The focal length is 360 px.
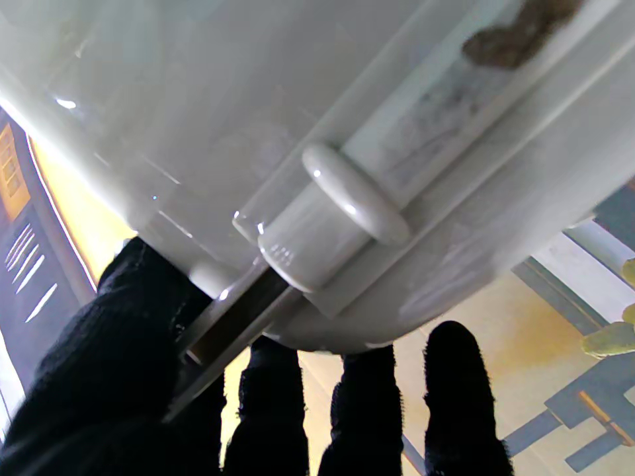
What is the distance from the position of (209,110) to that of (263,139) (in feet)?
0.037

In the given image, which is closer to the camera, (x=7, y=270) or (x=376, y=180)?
(x=376, y=180)

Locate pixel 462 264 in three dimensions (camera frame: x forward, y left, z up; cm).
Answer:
(7.6, -2.9, -0.5)

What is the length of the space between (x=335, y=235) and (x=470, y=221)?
26 mm

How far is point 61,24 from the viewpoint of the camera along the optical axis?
0.062m

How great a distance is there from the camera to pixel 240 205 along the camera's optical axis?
2.78 inches

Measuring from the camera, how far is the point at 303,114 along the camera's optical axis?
65 mm

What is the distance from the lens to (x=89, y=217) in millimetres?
450

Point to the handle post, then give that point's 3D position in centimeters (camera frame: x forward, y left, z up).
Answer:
(230, 324), at (7.7, 1.9, -1.9)

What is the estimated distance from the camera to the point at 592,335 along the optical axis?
0.827ft

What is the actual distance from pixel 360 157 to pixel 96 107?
51 millimetres

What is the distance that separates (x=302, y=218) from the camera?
0.066m

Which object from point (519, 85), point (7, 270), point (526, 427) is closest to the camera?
point (519, 85)

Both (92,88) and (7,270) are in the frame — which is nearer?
(92,88)

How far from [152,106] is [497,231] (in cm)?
7.0

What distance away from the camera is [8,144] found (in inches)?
23.07

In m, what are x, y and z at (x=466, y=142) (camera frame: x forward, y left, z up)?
(0.063, -0.024, 0.016)

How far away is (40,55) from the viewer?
63mm
